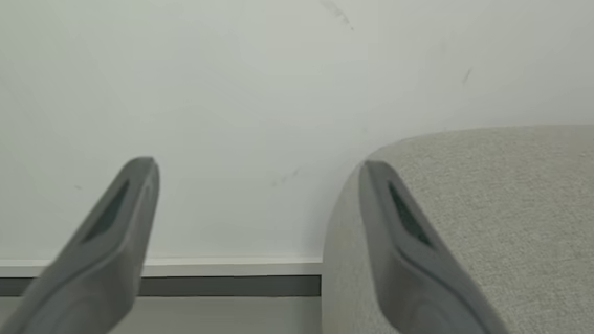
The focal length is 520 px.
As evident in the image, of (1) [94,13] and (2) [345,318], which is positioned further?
(1) [94,13]

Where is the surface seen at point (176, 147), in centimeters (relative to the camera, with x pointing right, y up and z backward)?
(-16.4, 2.7, -67.0)

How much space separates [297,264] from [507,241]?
0.445 m

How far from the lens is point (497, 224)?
365 millimetres

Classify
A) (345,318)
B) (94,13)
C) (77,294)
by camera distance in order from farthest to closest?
(94,13) > (345,318) > (77,294)

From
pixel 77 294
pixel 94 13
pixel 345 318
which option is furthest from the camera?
pixel 94 13

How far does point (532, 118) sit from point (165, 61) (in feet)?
1.553

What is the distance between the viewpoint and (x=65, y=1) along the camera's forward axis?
0.572 metres

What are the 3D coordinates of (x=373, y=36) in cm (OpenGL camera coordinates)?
(8.9, 15.7, -60.5)

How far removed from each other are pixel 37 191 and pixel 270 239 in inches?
13.40

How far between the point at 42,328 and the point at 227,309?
73.7 cm

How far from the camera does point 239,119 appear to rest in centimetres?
65.3

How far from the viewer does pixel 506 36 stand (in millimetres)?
611

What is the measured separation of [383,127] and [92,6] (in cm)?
39.0

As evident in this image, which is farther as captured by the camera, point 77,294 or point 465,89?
point 465,89

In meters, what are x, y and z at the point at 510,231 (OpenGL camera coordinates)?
(0.144, -0.044, -0.355)

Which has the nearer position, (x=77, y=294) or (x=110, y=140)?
(x=77, y=294)

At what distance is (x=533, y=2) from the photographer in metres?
0.592

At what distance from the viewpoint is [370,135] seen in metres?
0.669

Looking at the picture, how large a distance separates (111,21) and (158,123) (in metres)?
0.140

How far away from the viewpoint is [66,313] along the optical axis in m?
0.071

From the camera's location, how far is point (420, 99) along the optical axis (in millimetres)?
648

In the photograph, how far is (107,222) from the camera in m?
0.087
